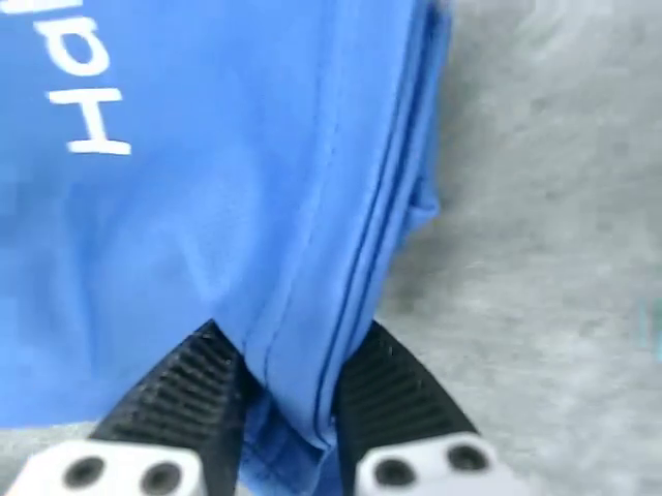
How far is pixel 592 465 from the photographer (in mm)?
195

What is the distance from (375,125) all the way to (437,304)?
0.283ft

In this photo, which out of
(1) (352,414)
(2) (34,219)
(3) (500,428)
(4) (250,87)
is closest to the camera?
(1) (352,414)

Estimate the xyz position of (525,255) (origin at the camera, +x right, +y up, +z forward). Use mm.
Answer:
(66, -5, 156)

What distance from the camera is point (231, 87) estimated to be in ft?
0.413

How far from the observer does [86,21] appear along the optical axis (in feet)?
0.409

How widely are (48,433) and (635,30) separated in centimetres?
24.4

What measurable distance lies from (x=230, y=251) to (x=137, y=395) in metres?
0.050

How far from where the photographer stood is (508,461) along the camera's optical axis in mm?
197

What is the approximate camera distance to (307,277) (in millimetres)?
111

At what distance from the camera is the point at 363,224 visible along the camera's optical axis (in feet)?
0.341

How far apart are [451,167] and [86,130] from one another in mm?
109

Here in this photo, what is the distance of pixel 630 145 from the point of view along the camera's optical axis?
138 millimetres

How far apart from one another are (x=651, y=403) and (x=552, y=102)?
12.6cm

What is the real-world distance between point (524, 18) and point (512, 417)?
14.5 cm

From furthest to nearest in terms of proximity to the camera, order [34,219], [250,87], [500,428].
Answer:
[500,428], [34,219], [250,87]

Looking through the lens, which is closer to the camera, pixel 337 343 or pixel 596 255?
pixel 337 343

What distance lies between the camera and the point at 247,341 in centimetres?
11.4

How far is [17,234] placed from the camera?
5.99 inches

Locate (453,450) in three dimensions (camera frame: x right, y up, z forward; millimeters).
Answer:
(22, -35, 79)

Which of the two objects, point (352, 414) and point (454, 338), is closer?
point (352, 414)

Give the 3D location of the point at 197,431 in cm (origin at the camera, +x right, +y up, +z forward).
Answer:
(-2.3, -3.4, 8.5)

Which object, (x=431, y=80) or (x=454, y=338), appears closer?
(x=431, y=80)
